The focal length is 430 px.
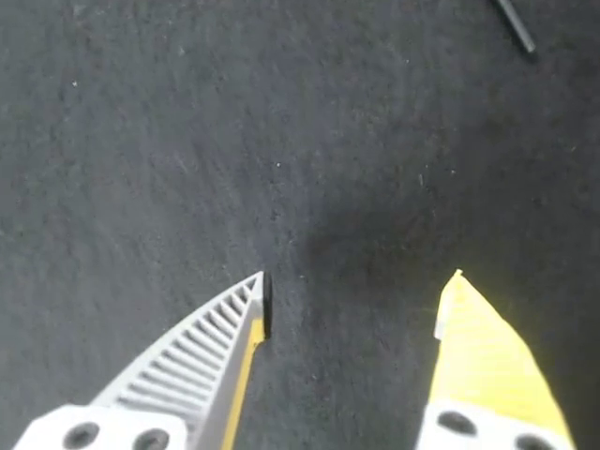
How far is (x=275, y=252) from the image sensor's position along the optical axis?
0.145m

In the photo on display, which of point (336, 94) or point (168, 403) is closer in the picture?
point (168, 403)

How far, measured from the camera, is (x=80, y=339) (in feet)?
0.516

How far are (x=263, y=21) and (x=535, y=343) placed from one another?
13.6cm

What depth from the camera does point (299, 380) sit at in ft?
0.488

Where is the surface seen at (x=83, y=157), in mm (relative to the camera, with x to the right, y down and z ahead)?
(-72, -22, 150)

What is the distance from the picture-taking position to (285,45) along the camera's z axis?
13.7cm

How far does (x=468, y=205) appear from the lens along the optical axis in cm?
13.6

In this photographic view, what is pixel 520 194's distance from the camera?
13.4 cm

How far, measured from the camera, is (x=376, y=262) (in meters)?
0.142

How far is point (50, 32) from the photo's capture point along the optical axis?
146 mm

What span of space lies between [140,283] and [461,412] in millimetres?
116

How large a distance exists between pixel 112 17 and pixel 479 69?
12.0cm

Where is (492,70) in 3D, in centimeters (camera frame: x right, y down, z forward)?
(6.2, -4.6, 13.1)

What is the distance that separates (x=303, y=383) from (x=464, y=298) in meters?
0.070

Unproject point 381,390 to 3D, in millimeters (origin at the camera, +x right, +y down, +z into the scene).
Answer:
(31, 58, 146)

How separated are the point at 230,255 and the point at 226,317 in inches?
1.61

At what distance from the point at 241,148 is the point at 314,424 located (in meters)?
0.099

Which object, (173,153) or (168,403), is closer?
(168,403)

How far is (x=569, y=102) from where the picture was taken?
130 mm
